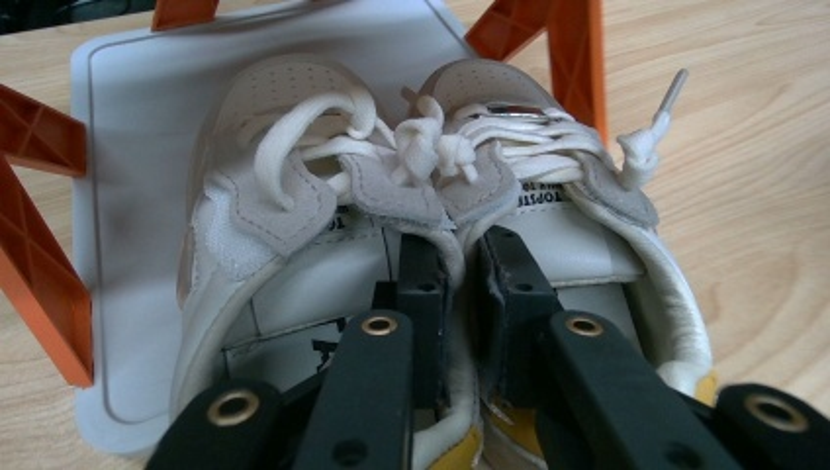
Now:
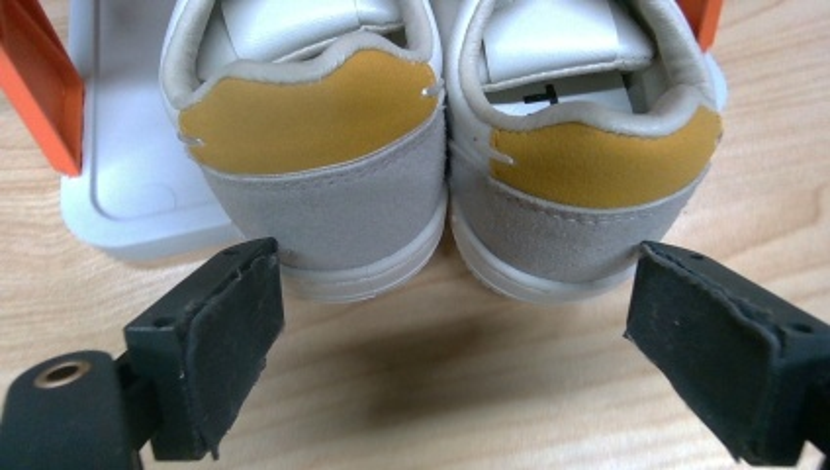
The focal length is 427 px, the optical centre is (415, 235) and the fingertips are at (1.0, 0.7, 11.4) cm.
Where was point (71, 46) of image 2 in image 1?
[76, 259]
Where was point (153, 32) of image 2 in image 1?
[151, 237]
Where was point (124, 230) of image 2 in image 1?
[138, 432]
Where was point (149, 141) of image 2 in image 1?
[155, 339]
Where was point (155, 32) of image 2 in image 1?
[153, 237]
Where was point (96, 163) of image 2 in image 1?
[107, 369]
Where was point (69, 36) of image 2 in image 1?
[73, 248]
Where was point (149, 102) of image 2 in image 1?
[153, 301]
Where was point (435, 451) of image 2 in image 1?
out of view
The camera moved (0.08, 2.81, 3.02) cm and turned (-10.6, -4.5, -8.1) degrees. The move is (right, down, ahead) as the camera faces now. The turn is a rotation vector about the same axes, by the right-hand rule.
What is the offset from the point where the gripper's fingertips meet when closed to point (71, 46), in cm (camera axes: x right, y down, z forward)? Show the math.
Match in image 1: (76, 259)
Lens distortion: small
With the camera's turn undone = (76, 259) rotated by (10.6, 4.5, 8.1) degrees = (128, 137)
Parallax in y = 137 - 46 = 91 px
Pixels from centre = 137 - 235 = -98 px
Depth = (focal length · move down - pixels from centre · move ahead) / parallax = (427 · 2.81 - (-98) · 3.02) / 91 = (1199.87 - (-295.96)) / 91 = 1495.83 / 91 = 16.4 cm
Right of the camera ≈ -13.4 cm
Down from the camera ≈ -7.4 cm
From the fingertips = (right, down, depth) - fingertips = (-13.4, -7.4, 16.4) - (1.0, 0.7, 11.4) = (-14.4, -8.1, 5.0) cm
Would closing now pinch that exact spot? no
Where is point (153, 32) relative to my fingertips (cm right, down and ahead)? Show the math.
Match in image 1: (151, 237)
Lens distortion: small
With the camera's turn undone = (151, 237) rotated by (10.6, 4.5, 8.1) degrees = (197, 125)
Parallax in y = 125 - 32 = 93 px
Pixels from centre = 125 - 235 = -110 px
Depth = (focal length · move down - pixels from centre · move ahead) / parallax = (427 · 2.81 - (-110) · 3.02) / 93 = (1199.87 - (-332.2)) / 93 = 1532.07 / 93 = 16.5 cm
Right of the camera ≈ -10.2 cm
Down from the camera ≈ -8.0 cm
From the fingertips = (right, down, depth) - fingertips = (-10.2, -8.0, 16.5) - (1.0, 0.7, 11.4) = (-11.2, -8.7, 5.1) cm
Would closing now pinch that exact spot? no
